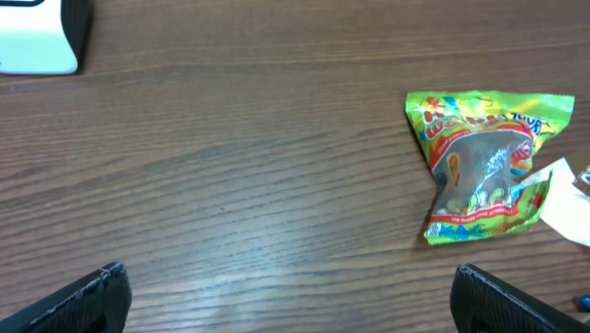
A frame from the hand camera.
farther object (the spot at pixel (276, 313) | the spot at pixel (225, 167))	spot at pixel (225, 167)
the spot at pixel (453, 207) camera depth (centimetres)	27.9
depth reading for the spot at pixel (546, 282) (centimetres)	30.2
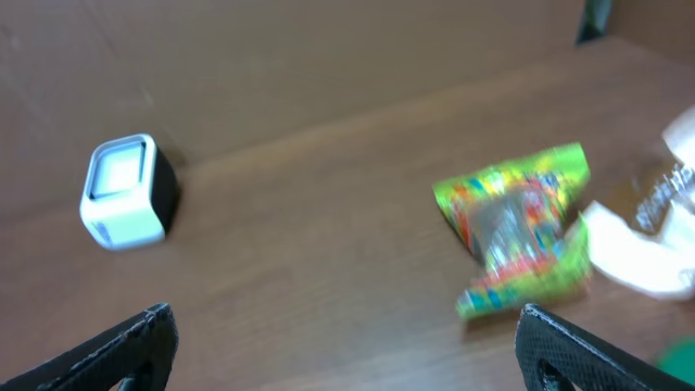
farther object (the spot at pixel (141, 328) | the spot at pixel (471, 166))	spot at pixel (471, 166)
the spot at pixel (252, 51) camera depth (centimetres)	48.2
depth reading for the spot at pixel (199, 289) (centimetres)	38.1
